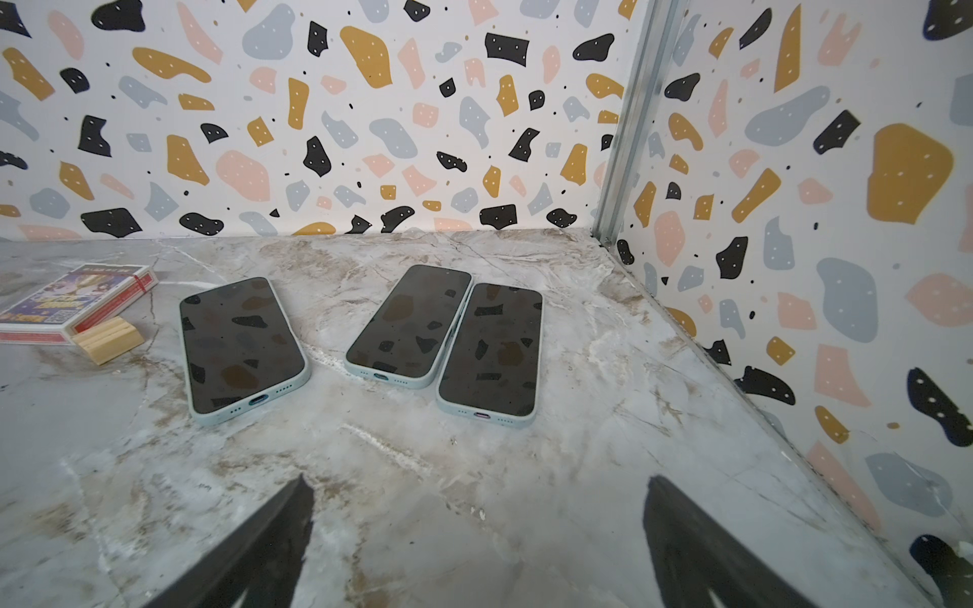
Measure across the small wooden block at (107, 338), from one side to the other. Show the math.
Real span ~ 3.0 cm
Opposite edges: (100, 323), (116, 356)
Span in pixels = sqrt((116 - 100)**2 + (356 - 323)**2) = 37 px
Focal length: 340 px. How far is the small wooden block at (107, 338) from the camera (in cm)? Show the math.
Distance from the camera = focal length * real span / span in pixels = 340 * 3.0 / 37 = 27.6 cm
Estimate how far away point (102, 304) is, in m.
0.288
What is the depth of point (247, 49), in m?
0.364
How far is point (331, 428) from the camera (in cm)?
22.9
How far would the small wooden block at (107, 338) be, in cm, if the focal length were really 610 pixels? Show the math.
Distance from the camera = focal length * real span / span in pixels = 610 * 3.0 / 37 = 49.5 cm
